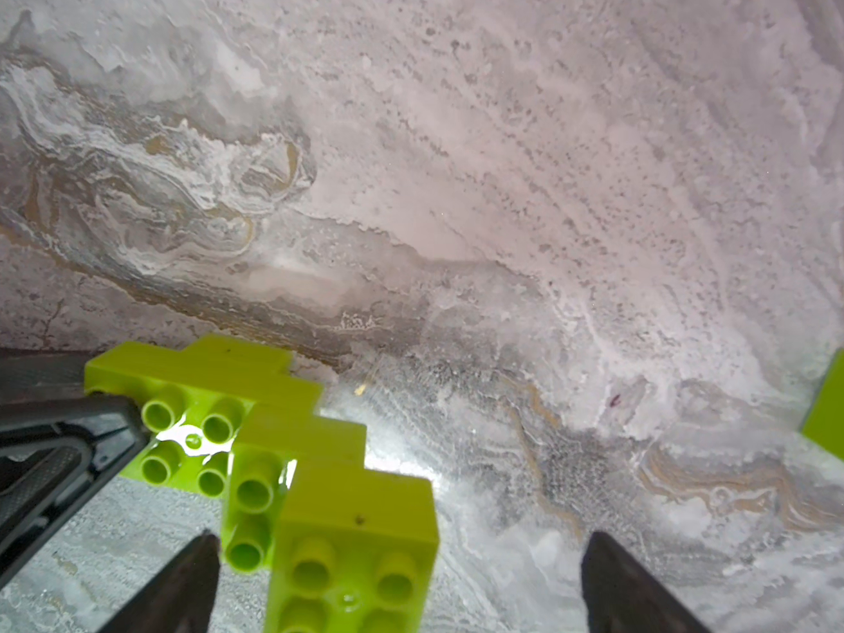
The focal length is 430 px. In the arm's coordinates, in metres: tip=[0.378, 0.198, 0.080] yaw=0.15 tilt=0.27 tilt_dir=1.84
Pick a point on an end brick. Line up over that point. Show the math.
End brick: at (353, 563)
Where the gripper would land: (396, 559)
Error right in the image ≈ -0.008 m
Error up in the image ≈ 0.007 m
Image right, in the arm's axes = (cos(yaw), sin(yaw)) = (cos(0.15), sin(0.15)) = (0.989, 0.149)
Image up, in the arm's axes = (-sin(yaw), cos(yaw)) = (-0.149, 0.989)
Move = error right * image right + error up * image up = -0.008 * (0.989, 0.149) + 0.007 * (-0.149, 0.989) = (-0.009, 0.006) m
New position = tip + move = (0.378, 0.198) + (-0.009, 0.006) = (0.369, 0.204) m
Length of the move = sqrt((-0.009)^2 + 0.006^2) = 0.011 m
Lined up before the move (within 0.02 m)? 0.011 < 0.02, so yes
